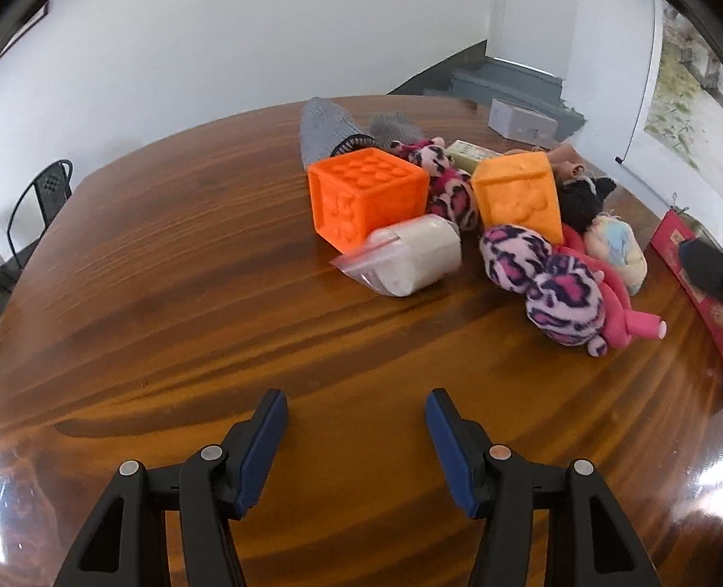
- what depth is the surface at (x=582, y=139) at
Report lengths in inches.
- 40.5 in
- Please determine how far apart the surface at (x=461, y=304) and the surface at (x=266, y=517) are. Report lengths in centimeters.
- 14.4 cm
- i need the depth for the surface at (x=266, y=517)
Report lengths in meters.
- 0.087 m
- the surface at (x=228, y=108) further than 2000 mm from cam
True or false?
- False
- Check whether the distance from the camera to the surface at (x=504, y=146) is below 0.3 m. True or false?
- False
